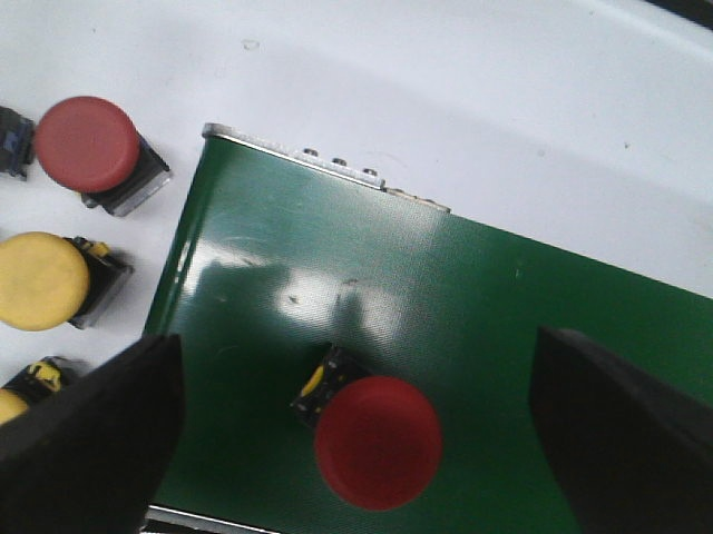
Input: distance camera the spot at pixel 71,193
Reply in plain English.
Output: About 0.281 metres.
Input: The green conveyor belt at 468,289 or the red button at 379,442: which one is farther away from the camera? Reply in plain English.
Output: It's the green conveyor belt.
Input: Depth to the spot at pixel 672,73, please. Reply in plain English.
Output: Estimated at 0.351 metres.
Input: Can you tell how far the spot at pixel 388,465 is from the camera? Reply in plain English.
Output: About 0.162 metres from the camera.
Input: How far from the camera would you say the spot at pixel 506,502 is? Reply in plain English.
Output: The camera is 0.241 metres from the spot at pixel 506,502.
Input: What depth would a depth sensor at the camera report for the spot at pixel 171,398? Reply in plain English.
Output: I'd say 0.101 metres.
Input: Estimate depth: the spot at pixel 330,86. Reply in plain English.
Output: It's about 0.310 metres away.
